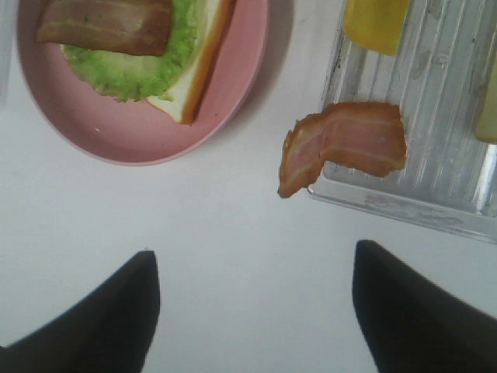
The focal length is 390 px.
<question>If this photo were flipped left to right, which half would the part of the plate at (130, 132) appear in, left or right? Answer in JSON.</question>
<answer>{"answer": "right"}</answer>
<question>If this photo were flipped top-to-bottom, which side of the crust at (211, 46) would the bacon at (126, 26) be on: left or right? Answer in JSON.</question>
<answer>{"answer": "left"}</answer>
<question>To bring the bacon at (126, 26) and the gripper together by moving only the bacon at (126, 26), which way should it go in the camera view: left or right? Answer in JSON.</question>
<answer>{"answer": "right"}</answer>
